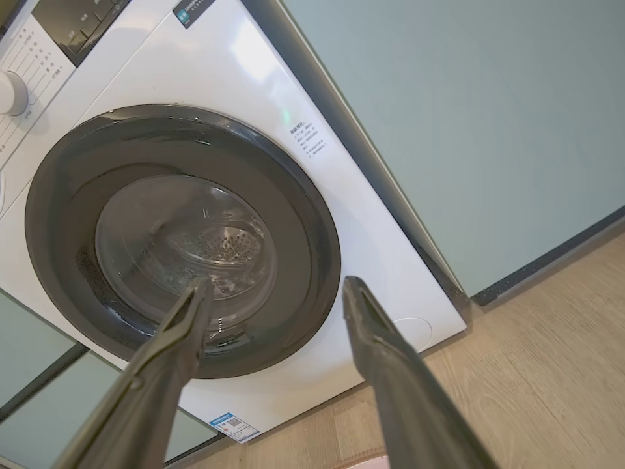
From the camera, how far is point <388, 287>?
0.588 metres
From the camera, how far is point <575, 361>?
0.542 metres
From the camera, how far is point <72, 243>?
0.463 metres
From the camera, how far is point <161, 255>?
0.528 metres
From the camera, how far is point <383, 166>?
0.503 metres
From the camera, how far is point <445, 45>?
0.443 metres
From this vantage point, how far off is point <463, 260>?
0.603 metres
What's the as-the-crow-flies distance from point <575, 361> to point <161, 255>?
0.694 metres
